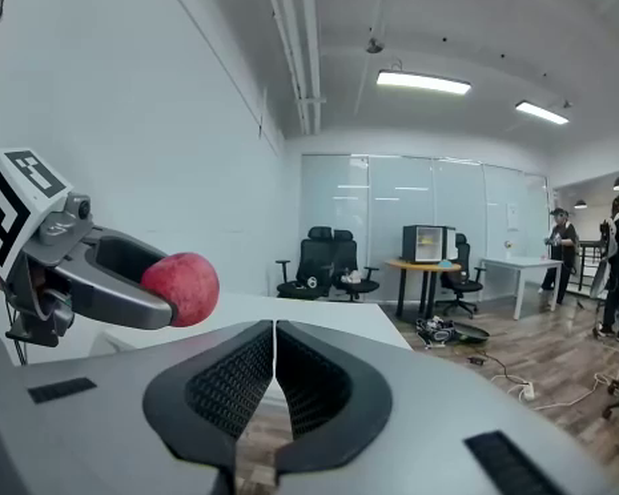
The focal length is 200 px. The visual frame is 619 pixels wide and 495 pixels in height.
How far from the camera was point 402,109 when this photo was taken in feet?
9.102

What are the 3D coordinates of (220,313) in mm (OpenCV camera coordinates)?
(-339, 264, 726)

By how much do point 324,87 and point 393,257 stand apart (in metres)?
2.910

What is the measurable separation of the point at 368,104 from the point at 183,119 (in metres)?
3.138

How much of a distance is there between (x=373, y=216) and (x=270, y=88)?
2269mm

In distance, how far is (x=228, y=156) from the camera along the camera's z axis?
3.891 ft

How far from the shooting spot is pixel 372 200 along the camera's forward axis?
117.41 inches

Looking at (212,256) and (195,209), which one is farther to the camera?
(212,256)

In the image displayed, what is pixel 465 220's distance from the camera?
2934 mm

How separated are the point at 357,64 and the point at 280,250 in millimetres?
2932

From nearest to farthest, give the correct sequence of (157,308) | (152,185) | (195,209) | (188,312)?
(157,308) → (188,312) → (152,185) → (195,209)

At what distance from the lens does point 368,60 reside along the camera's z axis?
152.5 cm

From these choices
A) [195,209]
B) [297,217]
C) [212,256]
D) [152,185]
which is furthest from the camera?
[297,217]

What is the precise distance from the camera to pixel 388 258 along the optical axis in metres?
3.056

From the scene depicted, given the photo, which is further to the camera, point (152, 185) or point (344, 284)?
point (344, 284)

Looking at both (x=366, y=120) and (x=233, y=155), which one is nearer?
(x=233, y=155)

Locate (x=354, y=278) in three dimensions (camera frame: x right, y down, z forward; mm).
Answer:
(620, 432, 2769)

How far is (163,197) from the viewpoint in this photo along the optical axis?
2.209 feet

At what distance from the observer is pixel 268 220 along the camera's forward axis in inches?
88.35

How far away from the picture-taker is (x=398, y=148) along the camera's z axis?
286.5 cm

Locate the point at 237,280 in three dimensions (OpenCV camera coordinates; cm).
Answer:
(-55.7, 26.6, 151.6)

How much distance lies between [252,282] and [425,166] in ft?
10.073

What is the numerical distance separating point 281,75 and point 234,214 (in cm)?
226.1
